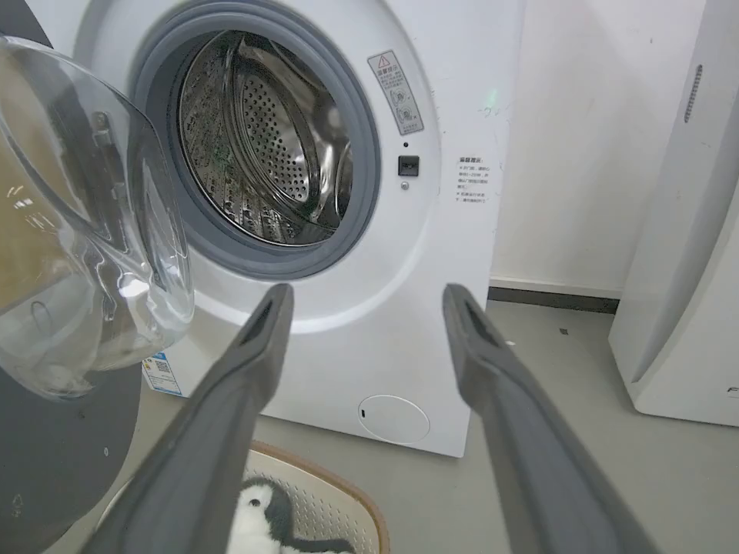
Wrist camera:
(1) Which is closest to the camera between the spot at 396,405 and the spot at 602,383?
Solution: The spot at 396,405
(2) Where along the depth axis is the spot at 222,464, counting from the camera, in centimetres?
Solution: 6.3 cm
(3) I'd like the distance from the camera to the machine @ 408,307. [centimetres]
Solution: 47.6 cm
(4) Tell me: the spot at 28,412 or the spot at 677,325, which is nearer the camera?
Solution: The spot at 28,412
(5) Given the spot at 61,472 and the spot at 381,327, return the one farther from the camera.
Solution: The spot at 381,327
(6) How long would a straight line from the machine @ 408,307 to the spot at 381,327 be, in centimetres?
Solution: 5.1 cm
